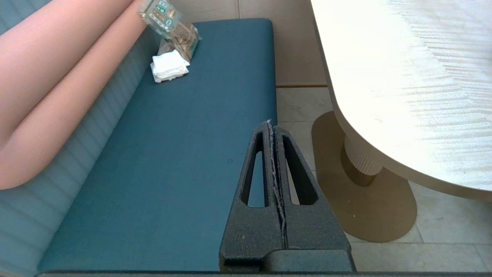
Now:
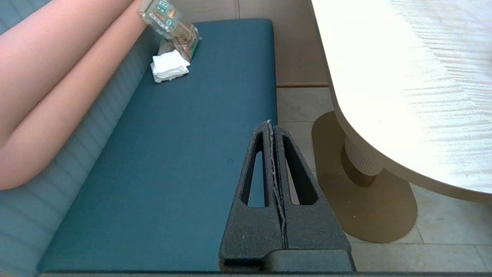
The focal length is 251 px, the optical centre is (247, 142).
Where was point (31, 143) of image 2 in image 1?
[31, 143]
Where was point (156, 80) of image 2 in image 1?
[156, 80]
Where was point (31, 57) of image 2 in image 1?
[31, 57]
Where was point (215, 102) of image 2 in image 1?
[215, 102]
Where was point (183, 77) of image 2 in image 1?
[182, 77]
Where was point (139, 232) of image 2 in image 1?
[139, 232]
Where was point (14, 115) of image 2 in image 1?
[14, 115]
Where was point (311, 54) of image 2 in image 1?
[311, 54]
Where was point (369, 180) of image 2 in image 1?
[369, 180]
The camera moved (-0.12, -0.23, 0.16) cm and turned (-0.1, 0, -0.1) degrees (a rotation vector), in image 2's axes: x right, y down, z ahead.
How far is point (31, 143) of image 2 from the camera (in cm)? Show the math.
In image 1: (31, 143)
Lens distortion: small
With the camera's turn undone = (31, 143) rotated by (0.1, 0, 0.1) degrees = (31, 142)
Disparity in y = 142 − 143 = -1 px, too small to triangulate
Depth ≈ 49.1 cm
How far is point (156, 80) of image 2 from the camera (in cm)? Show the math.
In image 1: (156, 80)
Lens distortion: small
With the camera's turn undone = (156, 80) rotated by (0.1, 0, 0.1) degrees = (156, 79)
Disparity in y = 79 − 80 = -1 px, too small to triangulate
Depth ≈ 94.6 cm
